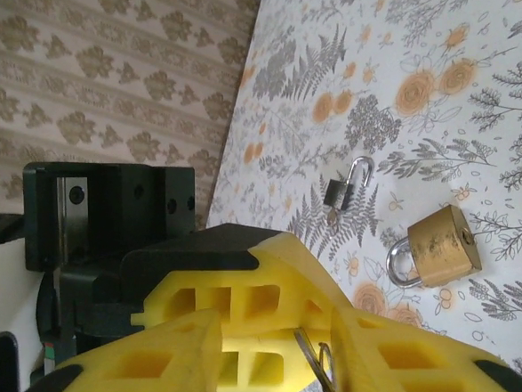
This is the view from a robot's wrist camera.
Advising a photographer using on-camera flash on two matching objects: which risks being overexposed, the key at (312, 363) or the brass padlock?
(a) the key
(b) the brass padlock
a

Looking from the camera, should the label 'the brass padlock is on the right of the key at (312, 363)' be rejected?
(a) no
(b) yes
a

If a wipe transition reveals the image starting from the left edge, is the gripper revealed after or before the brass padlock?
(a) after
(b) before
b

If a fog effect that thickens with distance were added to this image, which of the key at (312, 363) or the brass padlock would look more washed out?
(a) the brass padlock
(b) the key
a

Turn the image upside down: which of the key at (312, 363) or the brass padlock would now appear lower?
(a) the key
(b) the brass padlock
b

If the robot must leave behind whichever item appears nearer the top of the photo, which of the key at (312, 363) or the brass padlock does it take?
(a) the brass padlock
(b) the key
b

